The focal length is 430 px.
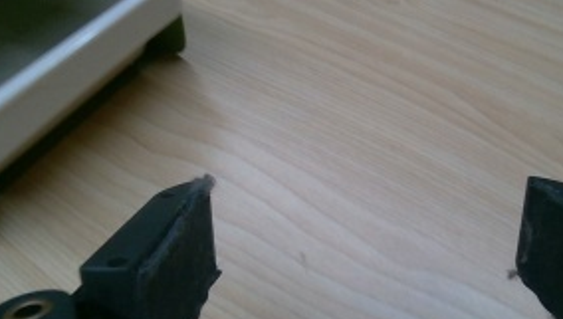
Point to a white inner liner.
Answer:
[28, 54]

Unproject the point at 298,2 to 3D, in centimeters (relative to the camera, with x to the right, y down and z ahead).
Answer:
(1.2, -10.8, 30.0)

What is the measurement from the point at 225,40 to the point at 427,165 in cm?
14.8

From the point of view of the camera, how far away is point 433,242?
0.610 ft

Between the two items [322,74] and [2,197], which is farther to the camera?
[322,74]

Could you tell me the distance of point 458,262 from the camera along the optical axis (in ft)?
0.588

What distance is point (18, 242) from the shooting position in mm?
196

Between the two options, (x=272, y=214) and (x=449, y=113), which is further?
(x=449, y=113)

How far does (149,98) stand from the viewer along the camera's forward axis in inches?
9.72

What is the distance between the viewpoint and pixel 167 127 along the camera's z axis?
0.764 ft

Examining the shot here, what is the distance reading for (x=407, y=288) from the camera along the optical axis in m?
0.174

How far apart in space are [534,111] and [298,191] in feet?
0.474

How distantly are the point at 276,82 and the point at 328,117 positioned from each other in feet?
0.131

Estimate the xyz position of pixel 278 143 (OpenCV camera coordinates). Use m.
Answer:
(-0.001, -0.008, 0.224)

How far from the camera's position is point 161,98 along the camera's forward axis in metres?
0.247

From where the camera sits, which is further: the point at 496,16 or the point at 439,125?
the point at 496,16

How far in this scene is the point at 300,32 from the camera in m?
0.280
